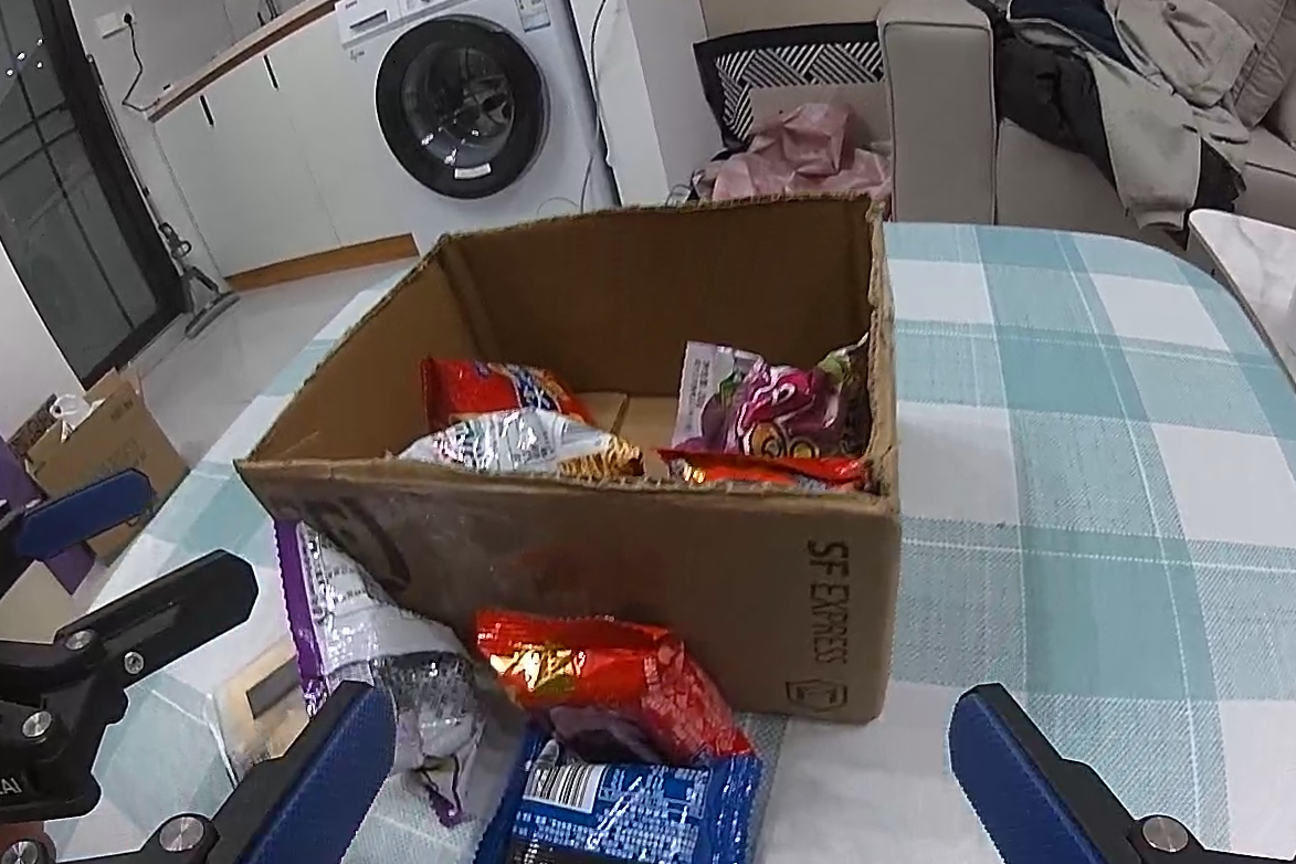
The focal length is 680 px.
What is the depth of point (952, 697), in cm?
19.7
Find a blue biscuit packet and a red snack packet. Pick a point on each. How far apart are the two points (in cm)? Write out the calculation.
Blue biscuit packet: at (638, 852), depth ≈ 15.9 cm
Red snack packet: at (638, 673), depth ≈ 16.0 cm
Difference in the image plane ≈ 4.9 cm
Depth difference = 16.0 − 15.9 = 0.1 cm
Distance = √(difference in the image plane² + depth difference²) = √(4.9² + 0.1²) = 4.9 cm
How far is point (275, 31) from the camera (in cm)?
134.6
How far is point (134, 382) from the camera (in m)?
1.132
